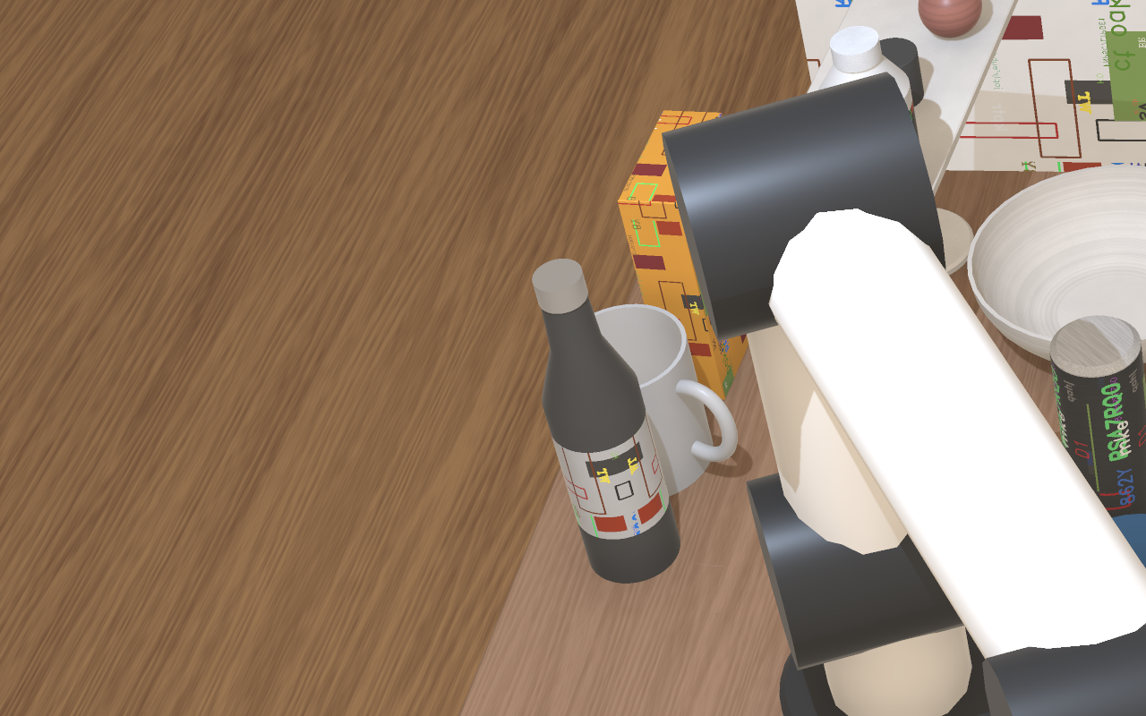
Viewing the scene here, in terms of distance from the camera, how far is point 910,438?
49.62 inches

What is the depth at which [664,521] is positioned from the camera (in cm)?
171.7

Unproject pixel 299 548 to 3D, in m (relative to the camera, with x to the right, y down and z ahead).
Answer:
(-0.284, 0.197, 2.850)

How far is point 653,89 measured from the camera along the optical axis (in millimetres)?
3326

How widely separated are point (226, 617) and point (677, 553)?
1.14m

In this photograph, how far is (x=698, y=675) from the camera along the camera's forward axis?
1662 millimetres

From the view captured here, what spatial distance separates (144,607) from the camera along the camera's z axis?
283.3cm

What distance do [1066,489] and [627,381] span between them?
458mm

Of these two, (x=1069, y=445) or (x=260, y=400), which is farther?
(x=260, y=400)

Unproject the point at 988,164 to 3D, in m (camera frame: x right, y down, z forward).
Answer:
(0.366, -0.170, 2.415)

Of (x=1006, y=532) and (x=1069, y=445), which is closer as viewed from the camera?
(x=1006, y=532)

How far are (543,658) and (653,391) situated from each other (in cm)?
18.1

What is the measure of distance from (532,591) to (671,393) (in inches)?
6.06

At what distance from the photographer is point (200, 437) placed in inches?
118.84

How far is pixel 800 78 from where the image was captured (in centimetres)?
328.0

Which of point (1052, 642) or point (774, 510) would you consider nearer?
point (1052, 642)

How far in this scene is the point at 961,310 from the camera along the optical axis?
1.30 metres
